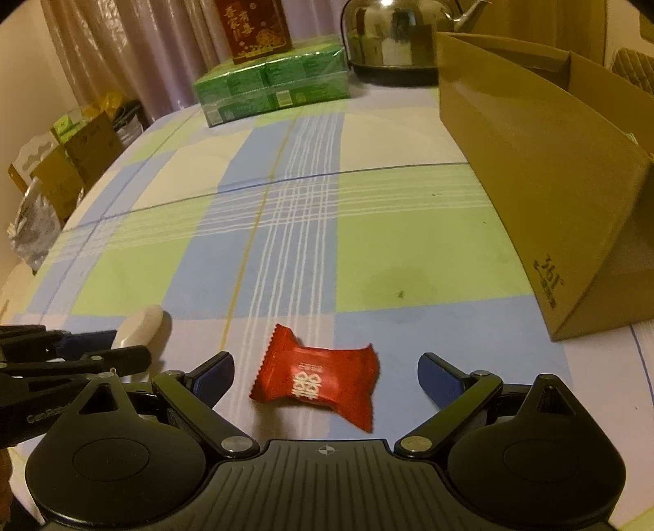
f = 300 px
- Is it the spot at 226,122 or the spot at 393,338 that's farther from the camera?
- the spot at 226,122
- hey which is further back, the spot at 407,75 or the spot at 167,437
- the spot at 407,75
- Relative to the spot at 325,422, how far back does the spot at 402,103 sit? A rough figure will do.
- 25 cm
- what is distance of the spot at 171,78 to the camera
A rough figure will do.
- 116 cm
- Estimate the distance that separates the spot at 167,437 and the spot at 325,422. A rough figure will do.
- 11 cm
